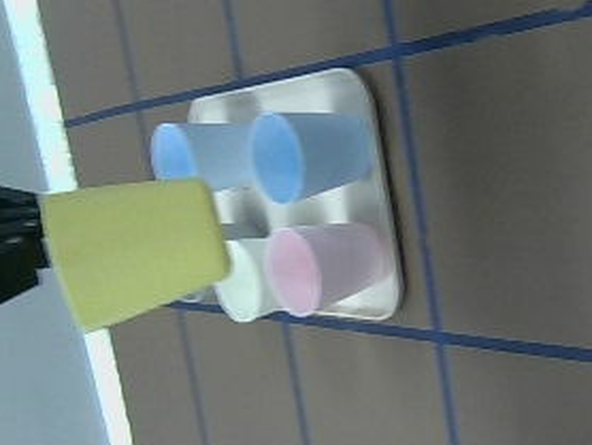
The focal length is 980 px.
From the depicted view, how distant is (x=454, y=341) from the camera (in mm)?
807

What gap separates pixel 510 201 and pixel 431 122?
0.099 m

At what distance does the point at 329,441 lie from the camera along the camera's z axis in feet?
3.291

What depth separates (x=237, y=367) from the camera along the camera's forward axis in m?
1.133

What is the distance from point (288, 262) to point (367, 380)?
0.160 m

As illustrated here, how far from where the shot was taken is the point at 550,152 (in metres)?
0.681

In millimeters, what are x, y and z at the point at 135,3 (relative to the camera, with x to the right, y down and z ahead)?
(-175, -243, 1150)

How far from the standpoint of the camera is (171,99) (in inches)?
44.49

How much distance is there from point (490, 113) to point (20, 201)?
334 mm

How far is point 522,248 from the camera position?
2.369 ft

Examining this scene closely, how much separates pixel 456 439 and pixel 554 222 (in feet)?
0.781

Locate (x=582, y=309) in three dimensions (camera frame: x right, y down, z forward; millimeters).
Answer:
(204, 62, 683)

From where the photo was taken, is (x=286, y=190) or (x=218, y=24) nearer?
(x=286, y=190)

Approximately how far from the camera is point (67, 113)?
138.2 centimetres

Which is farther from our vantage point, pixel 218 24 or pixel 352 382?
pixel 218 24

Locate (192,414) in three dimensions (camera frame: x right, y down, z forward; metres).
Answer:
(-0.129, 0.242, 1.257)

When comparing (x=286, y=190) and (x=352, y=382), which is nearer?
(x=286, y=190)

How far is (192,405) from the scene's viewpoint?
4.107 feet

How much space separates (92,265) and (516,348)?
1.153ft

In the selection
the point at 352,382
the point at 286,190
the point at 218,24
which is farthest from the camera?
the point at 218,24

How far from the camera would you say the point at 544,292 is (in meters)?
0.711

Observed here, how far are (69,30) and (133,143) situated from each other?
19.3 centimetres

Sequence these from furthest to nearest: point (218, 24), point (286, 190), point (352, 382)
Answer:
point (218, 24), point (352, 382), point (286, 190)
